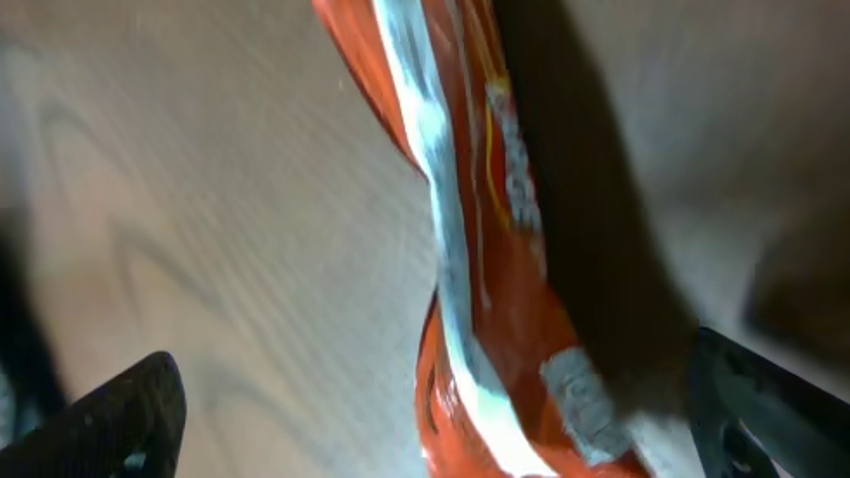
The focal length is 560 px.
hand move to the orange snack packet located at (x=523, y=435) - Right: 0.7 inches; down: 0.3 inches; back: 0.1 inches.
